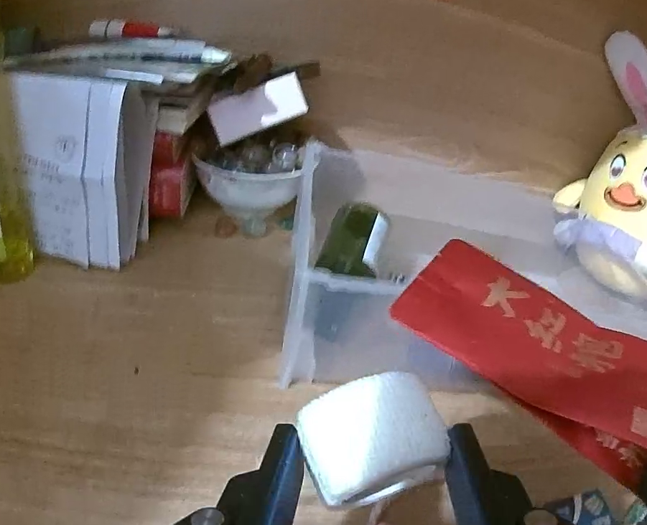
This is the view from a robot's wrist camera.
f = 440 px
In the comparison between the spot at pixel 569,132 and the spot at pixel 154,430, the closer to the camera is the spot at pixel 154,430.
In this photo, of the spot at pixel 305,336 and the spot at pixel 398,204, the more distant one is the spot at pixel 398,204.
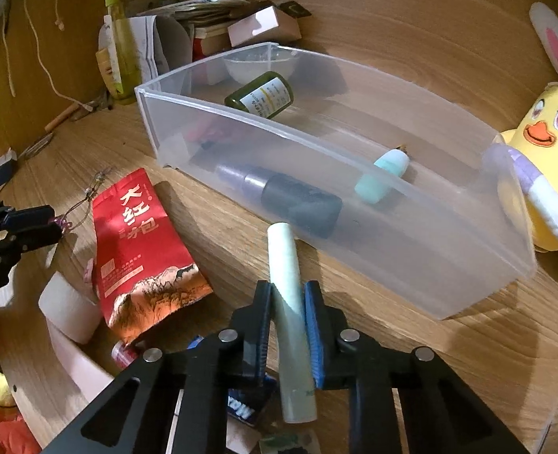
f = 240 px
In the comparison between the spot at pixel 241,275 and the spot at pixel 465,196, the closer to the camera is the spot at pixel 241,275.
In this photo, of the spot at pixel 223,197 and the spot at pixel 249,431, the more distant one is the spot at pixel 223,197.
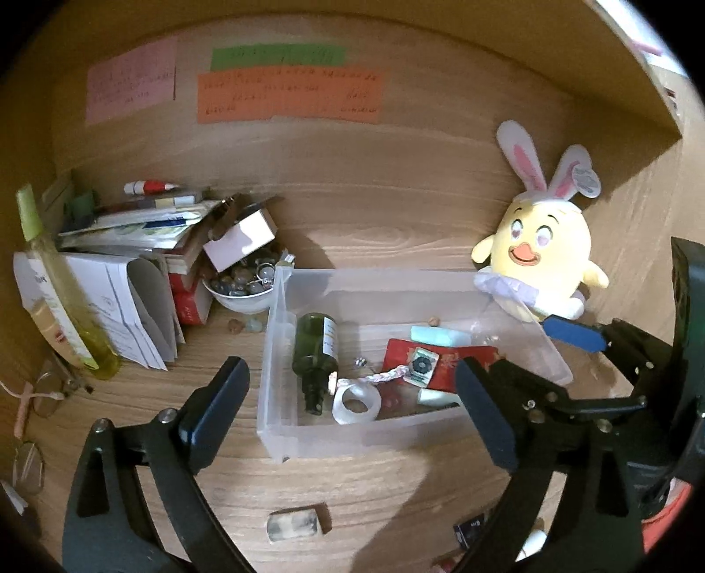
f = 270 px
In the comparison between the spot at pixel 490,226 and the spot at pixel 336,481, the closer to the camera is the spot at pixel 336,481.
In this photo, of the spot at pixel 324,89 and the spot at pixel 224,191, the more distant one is the spot at pixel 224,191.
